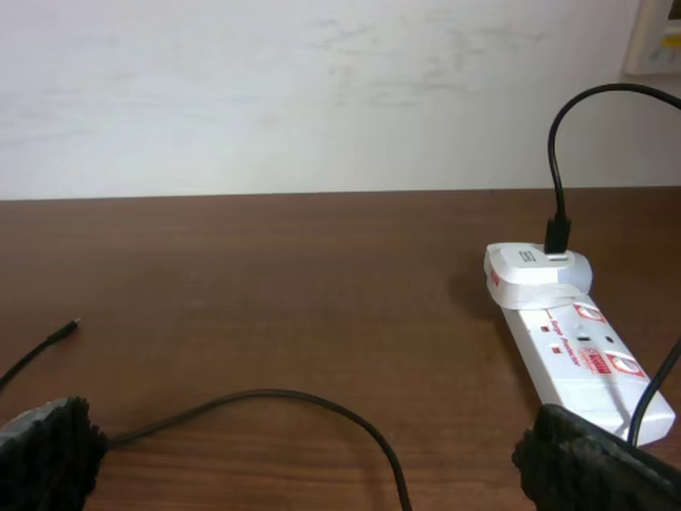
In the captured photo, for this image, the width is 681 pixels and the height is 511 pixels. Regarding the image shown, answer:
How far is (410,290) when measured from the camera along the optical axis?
0.421m

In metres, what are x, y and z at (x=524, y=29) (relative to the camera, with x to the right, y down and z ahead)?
(0.203, -0.251, 0.519)

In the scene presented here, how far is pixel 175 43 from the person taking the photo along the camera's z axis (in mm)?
515

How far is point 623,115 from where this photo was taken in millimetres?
569

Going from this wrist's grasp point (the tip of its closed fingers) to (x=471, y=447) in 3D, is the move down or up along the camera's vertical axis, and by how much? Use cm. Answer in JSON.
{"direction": "down", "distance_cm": 8.1}

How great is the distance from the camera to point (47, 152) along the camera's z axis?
0.580 meters

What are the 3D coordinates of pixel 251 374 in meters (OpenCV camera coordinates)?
(-0.065, 0.087, 0.335)

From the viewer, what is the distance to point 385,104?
55.8 cm

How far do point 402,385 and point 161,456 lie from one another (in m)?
0.164

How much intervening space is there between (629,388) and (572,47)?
40.5cm

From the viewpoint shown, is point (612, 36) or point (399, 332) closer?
point (399, 332)

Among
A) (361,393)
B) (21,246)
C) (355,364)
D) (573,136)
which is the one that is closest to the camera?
(361,393)

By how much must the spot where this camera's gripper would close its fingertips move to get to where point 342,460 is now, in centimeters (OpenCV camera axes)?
(0.7, 8.8, 18.0)

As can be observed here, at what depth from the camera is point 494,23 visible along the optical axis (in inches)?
20.27

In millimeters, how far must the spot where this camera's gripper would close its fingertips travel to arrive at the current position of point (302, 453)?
203

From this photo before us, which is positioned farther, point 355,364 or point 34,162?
point 34,162

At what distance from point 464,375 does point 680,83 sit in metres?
0.467

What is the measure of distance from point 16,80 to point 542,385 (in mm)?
644

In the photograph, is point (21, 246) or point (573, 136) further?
point (573, 136)

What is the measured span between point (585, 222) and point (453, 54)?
240 millimetres

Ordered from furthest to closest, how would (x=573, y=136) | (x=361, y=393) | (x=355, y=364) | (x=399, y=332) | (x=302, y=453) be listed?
(x=573, y=136)
(x=399, y=332)
(x=355, y=364)
(x=361, y=393)
(x=302, y=453)

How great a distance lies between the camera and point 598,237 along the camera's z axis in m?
0.497

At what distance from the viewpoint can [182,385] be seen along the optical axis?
0.326 m

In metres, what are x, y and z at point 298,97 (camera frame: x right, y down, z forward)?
(-0.051, -0.190, 0.551)

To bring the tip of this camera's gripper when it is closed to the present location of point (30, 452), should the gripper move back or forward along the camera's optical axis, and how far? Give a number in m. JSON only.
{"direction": "back", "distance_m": 0.023}

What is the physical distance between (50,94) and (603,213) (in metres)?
0.676

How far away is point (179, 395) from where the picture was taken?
1.040 ft
